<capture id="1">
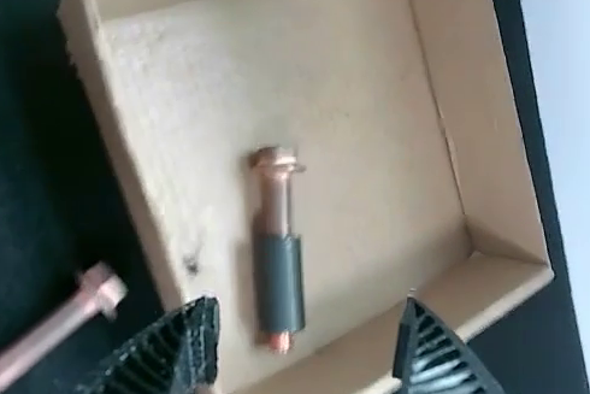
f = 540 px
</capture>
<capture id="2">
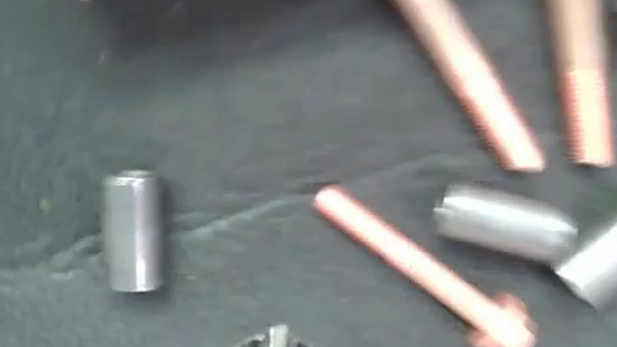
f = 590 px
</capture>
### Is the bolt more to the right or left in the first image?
Left

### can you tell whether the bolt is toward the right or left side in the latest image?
Right

